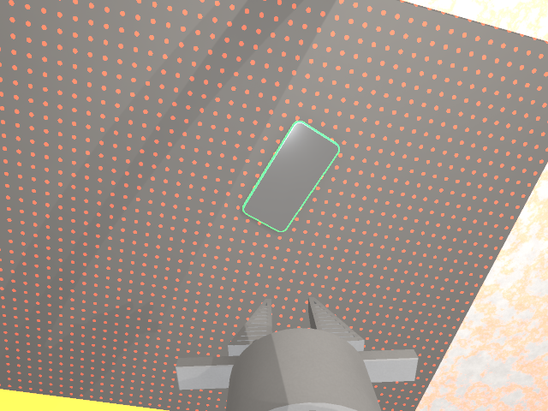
1. Can you tell me which is farther away, the spot at pixel 273,289 or the phone near 290,176?
the spot at pixel 273,289
2. Is the separation between the spot at pixel 140,193 and the camera under 700 millimeters? True or false?
true
3. Please determine how far apart the phone near 290,176 and the spot at pixel 315,140 are. Use mm. No need to be exact.
55 millimeters
4. Range to the spot at pixel 412,96? Use mm. No need to be exact.
399 millimeters
